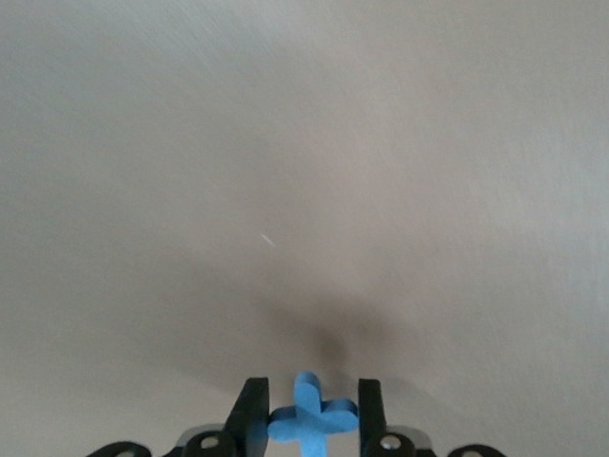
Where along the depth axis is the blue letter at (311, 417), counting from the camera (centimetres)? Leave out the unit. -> 14.5
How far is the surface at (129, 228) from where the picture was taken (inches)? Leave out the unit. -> 6.8
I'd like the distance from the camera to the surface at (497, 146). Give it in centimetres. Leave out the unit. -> 14.8
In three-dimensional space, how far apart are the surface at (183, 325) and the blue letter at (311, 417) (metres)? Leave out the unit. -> 0.060
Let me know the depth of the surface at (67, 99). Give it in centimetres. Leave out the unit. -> 16.7
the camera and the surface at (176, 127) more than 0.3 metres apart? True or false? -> False
